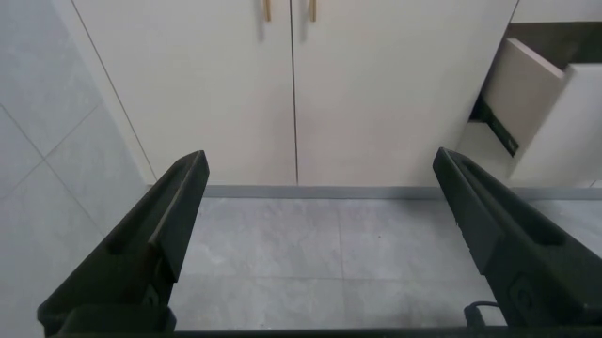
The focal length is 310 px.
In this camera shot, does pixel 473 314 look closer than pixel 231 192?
Yes

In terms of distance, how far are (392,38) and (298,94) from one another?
23.1cm

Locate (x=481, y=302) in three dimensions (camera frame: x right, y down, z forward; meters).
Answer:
(0.458, 0.330, 0.770)

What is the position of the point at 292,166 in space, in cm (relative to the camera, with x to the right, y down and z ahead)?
(-2.5, -1.8, 86.9)

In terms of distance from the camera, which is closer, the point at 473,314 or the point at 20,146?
the point at 20,146

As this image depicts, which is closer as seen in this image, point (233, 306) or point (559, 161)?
point (559, 161)

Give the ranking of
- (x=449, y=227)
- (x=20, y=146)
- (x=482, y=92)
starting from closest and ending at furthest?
(x=20, y=146)
(x=482, y=92)
(x=449, y=227)

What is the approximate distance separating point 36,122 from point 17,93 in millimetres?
56

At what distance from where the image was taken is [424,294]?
794mm

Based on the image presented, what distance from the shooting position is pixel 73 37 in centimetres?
61.9

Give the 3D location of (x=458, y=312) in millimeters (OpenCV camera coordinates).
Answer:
(395, 349, 761)

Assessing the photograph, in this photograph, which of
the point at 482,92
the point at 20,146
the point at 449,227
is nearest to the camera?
the point at 20,146

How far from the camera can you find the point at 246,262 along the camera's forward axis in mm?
870

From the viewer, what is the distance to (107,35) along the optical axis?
2.027 ft

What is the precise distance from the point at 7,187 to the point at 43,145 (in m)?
0.101

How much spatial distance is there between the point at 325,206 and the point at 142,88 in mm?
618

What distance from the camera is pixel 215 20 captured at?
0.597 meters

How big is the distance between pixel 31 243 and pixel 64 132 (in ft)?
0.722

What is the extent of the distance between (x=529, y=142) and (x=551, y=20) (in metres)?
0.252

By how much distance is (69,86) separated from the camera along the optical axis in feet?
2.028

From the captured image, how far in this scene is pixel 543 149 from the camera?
573 millimetres

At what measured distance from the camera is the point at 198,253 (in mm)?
890

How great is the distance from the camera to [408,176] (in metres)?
0.892
